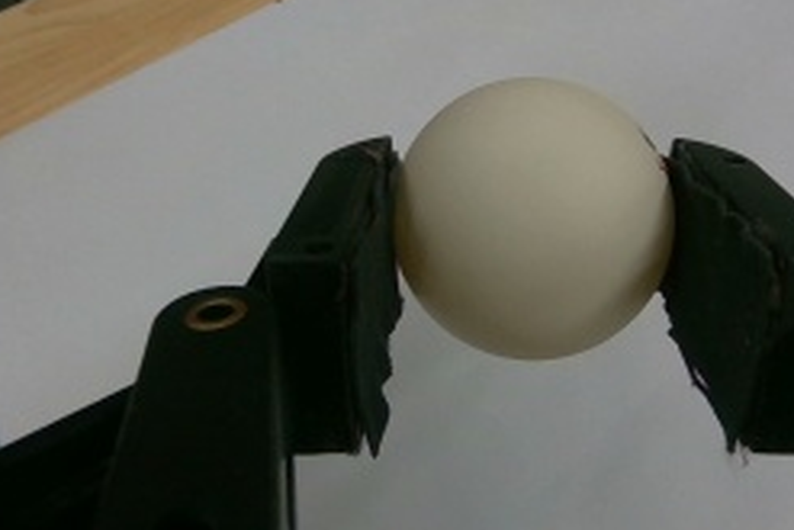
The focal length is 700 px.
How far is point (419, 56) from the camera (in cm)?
26.5
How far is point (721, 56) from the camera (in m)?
0.27
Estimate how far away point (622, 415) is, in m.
0.19
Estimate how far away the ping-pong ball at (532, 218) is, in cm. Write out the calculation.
Actual size ~ 3.7 cm
Edge pixels: (397, 218), (673, 218)
Apparent size = 673 - 397 = 276 px
Depth = focal length * actual size / apparent size = 700 * 3.7 / 276 = 9.4 cm
